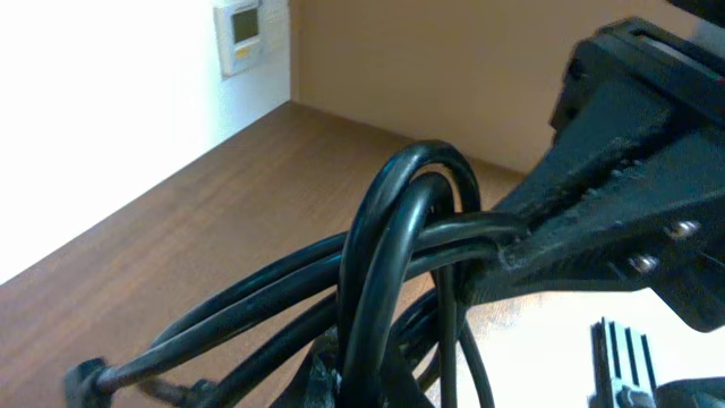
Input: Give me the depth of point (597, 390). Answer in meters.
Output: 0.451 m.
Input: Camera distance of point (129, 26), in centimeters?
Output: 51.7 cm.
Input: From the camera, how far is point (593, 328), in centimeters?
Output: 52.3 cm.
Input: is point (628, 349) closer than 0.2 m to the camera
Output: No.
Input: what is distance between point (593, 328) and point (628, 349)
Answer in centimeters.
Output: 4.7 cm.
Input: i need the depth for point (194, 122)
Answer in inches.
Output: 27.1 in.
